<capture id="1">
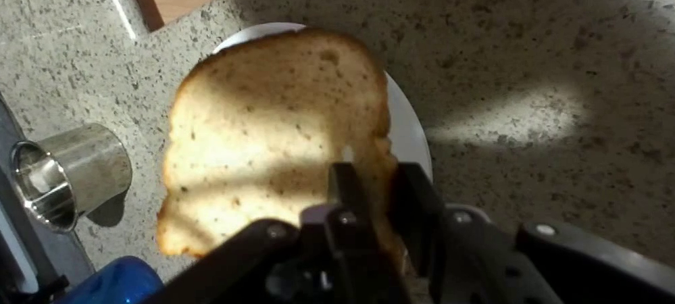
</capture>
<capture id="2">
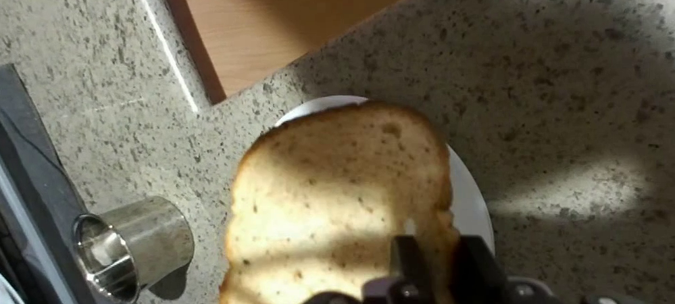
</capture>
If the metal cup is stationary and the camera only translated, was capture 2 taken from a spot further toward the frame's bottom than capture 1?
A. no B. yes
A.
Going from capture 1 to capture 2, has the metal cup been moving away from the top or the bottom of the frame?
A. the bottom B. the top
B.
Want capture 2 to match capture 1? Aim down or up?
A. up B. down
B.
